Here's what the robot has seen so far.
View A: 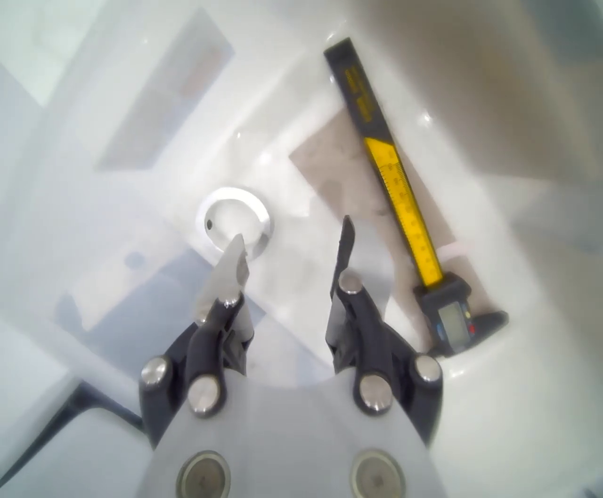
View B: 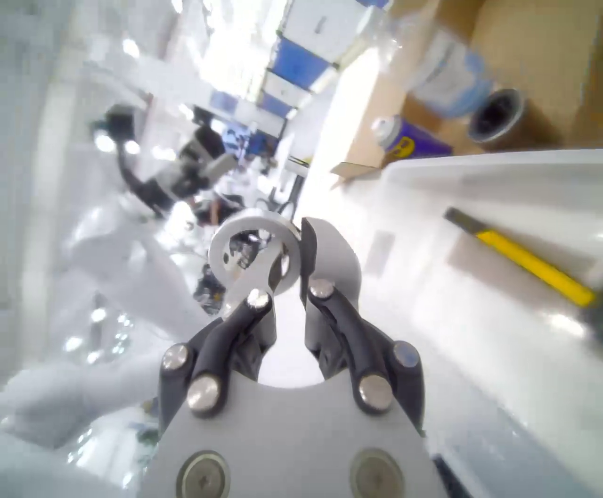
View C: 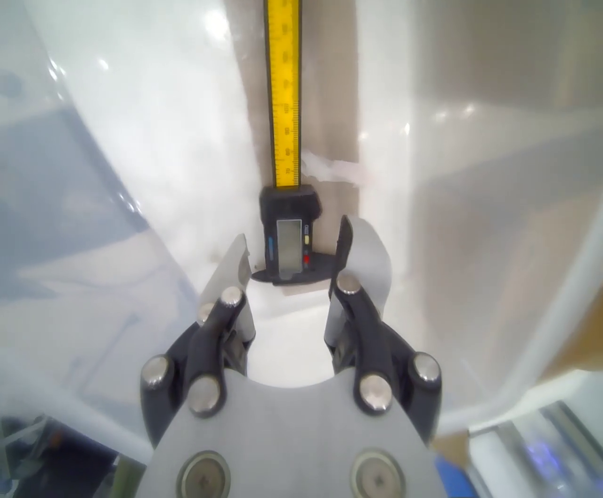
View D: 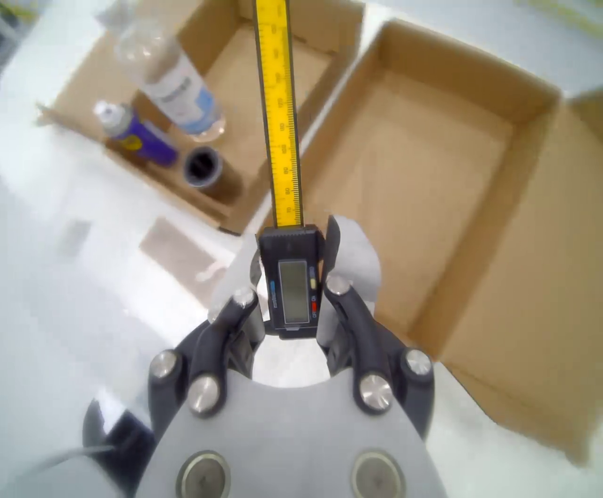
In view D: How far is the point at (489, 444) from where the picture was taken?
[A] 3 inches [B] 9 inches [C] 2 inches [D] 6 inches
[B] 9 inches
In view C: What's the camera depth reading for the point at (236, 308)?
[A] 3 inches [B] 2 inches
[A] 3 inches
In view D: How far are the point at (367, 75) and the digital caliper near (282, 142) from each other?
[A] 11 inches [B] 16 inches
[A] 11 inches
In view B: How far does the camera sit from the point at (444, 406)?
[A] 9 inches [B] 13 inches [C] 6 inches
[A] 9 inches
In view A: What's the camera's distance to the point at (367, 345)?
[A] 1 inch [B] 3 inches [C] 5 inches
[B] 3 inches
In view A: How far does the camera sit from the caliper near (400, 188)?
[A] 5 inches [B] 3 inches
[A] 5 inches
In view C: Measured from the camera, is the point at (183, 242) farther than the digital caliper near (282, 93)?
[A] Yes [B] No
[A] Yes
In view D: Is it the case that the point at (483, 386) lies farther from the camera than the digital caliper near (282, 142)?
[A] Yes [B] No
[A] Yes
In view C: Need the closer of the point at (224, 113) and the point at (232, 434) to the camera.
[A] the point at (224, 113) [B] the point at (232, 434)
[B] the point at (232, 434)
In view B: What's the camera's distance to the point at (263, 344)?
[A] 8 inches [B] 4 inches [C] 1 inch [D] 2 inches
[B] 4 inches
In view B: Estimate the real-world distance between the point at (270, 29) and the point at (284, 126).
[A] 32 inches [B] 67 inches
[B] 67 inches
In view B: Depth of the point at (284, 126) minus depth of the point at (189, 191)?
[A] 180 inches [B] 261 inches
[A] 180 inches
